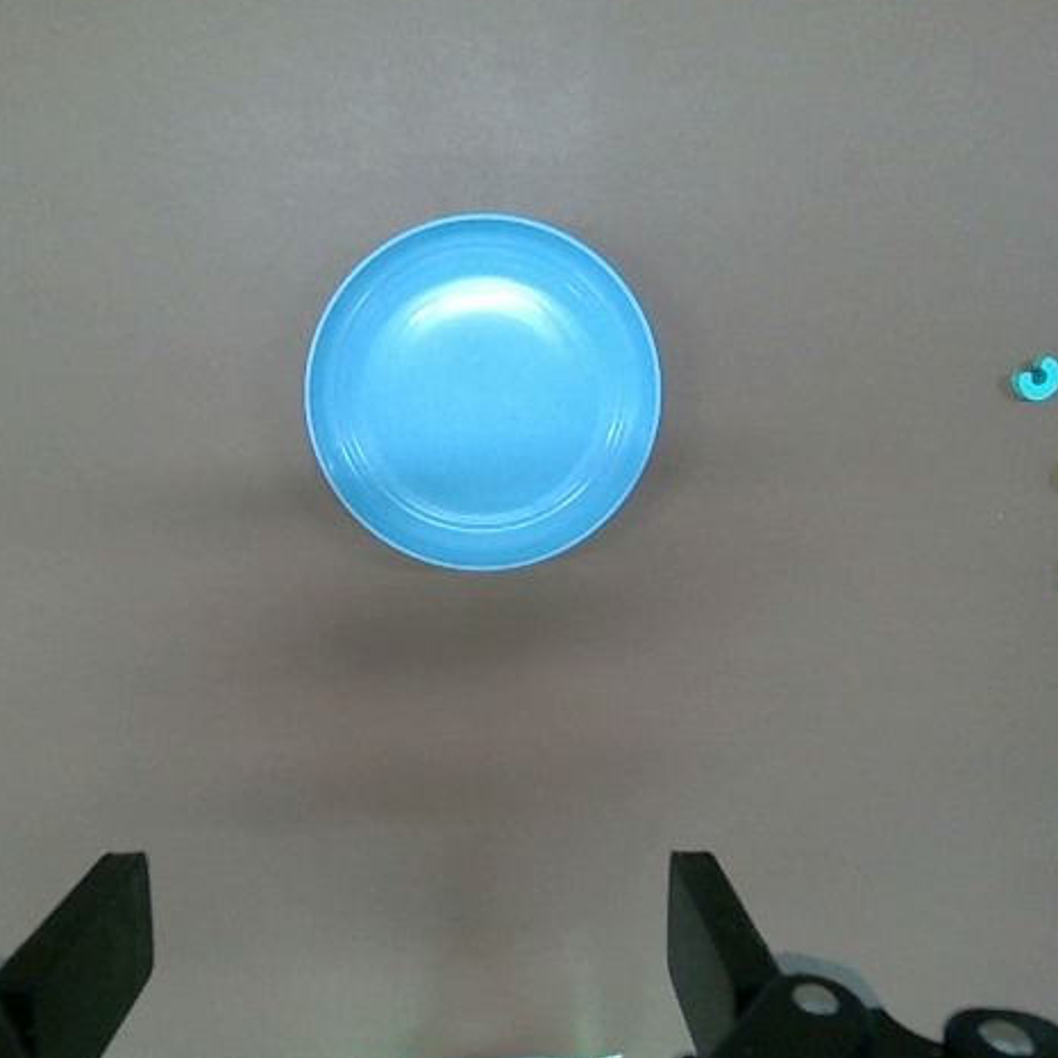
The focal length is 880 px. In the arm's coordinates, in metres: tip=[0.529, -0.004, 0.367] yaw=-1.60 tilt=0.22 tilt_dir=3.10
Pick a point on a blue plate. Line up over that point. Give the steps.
Blue plate: pixel (484, 387)
Spot straight below the gripper: (449, 454)
Gap right in the image: about 0.021 m
Gap up in the image: about 0.039 m
Image right, in the arm's axes = (cos(yaw), sin(yaw)) = (cos(-1.60), sin(-1.60)) = (-0.029, -1.000)
Image up, in the arm's axes = (-sin(yaw), cos(yaw)) = (1.000, -0.029)
Move = gap right * image right + gap up * image up = 0.021 * (-0.029, -1.000) + 0.039 * (1.000, -0.029) = (0.038, -0.022) m
Goal = tip + move = (0.529, -0.004) + (0.038, -0.022) = (0.567, -0.026) m
Length of the move = sqrt(0.038^2 + (-0.022)^2) = 0.044 m
Lined up before moving (within 0.02 m)? 0.044 >= 0.02, so no
